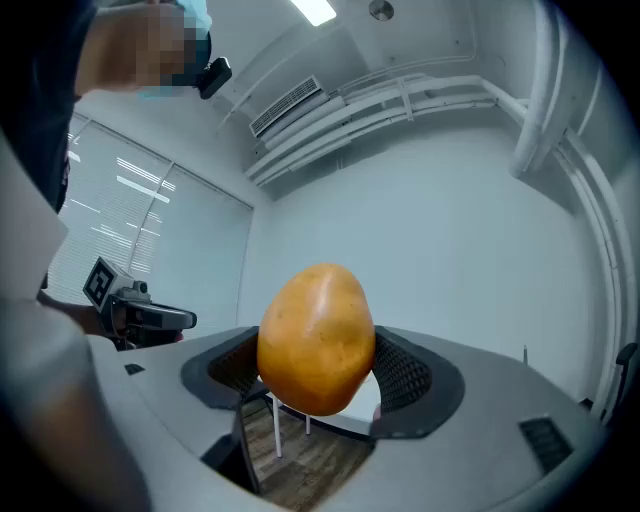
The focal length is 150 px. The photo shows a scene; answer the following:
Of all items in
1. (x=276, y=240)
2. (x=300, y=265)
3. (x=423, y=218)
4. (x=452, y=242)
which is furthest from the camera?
(x=276, y=240)

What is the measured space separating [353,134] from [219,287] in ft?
7.087

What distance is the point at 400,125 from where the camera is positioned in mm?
1403

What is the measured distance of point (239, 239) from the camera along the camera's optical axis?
5.555 feet

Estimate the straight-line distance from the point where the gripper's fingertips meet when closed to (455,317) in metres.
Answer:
1.164

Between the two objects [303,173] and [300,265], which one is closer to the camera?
[300,265]

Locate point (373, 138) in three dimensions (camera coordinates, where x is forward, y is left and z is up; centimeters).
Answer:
(156.2, -66.0, 143.6)

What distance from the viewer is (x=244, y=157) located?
1850 mm

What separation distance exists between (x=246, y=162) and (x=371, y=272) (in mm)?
2214

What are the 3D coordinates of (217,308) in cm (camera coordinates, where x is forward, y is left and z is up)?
(133.9, 106.8, -57.2)

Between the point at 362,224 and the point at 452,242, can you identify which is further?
the point at 362,224

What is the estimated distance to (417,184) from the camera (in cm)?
114.1

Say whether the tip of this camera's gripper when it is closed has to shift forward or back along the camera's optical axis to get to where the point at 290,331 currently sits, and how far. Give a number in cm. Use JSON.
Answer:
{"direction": "back", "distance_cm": 4.6}

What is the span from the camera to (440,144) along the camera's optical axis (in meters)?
1.086

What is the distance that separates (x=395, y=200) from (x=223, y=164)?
2044 millimetres

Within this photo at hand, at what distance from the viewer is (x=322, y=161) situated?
1922 mm

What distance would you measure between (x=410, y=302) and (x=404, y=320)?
13.4 centimetres

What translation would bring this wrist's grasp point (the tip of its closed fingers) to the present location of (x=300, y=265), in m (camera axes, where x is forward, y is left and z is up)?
(1.470, 0.205, -0.074)

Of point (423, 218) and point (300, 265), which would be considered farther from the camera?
point (300, 265)

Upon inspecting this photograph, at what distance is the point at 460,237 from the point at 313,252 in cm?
128.4

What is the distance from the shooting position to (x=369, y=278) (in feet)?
3.803

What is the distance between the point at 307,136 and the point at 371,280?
1.595 metres

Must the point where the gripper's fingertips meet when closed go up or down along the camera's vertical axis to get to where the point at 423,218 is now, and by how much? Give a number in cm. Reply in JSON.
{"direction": "up", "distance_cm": 33.1}

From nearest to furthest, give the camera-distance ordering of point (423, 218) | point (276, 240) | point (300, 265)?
point (423, 218) < point (300, 265) < point (276, 240)

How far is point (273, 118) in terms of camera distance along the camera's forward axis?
130.1 cm

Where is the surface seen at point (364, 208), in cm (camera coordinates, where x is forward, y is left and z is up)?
(136.3, -41.4, 42.4)

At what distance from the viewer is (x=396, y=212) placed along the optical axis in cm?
118.6
